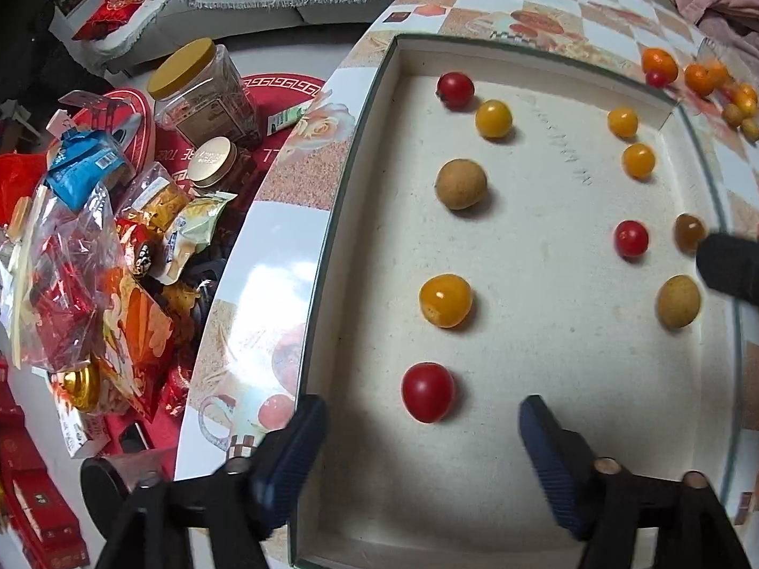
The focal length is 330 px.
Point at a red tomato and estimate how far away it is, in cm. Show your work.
Position in the image: (426, 383)
Opposite edges: (428, 362), (428, 423)
Apparent size = 423 - 362 = 61 px
True size: about 2.4 cm
Distance = focal length * true size / apparent size = 330 * 2.4 / 61 = 13.0 cm
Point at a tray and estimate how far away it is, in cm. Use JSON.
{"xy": [408, 508], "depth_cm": 13.0}
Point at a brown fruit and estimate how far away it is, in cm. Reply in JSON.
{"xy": [462, 181], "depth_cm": 14.0}
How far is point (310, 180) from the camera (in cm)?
17.1
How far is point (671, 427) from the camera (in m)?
0.13
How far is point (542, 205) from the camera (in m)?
0.16
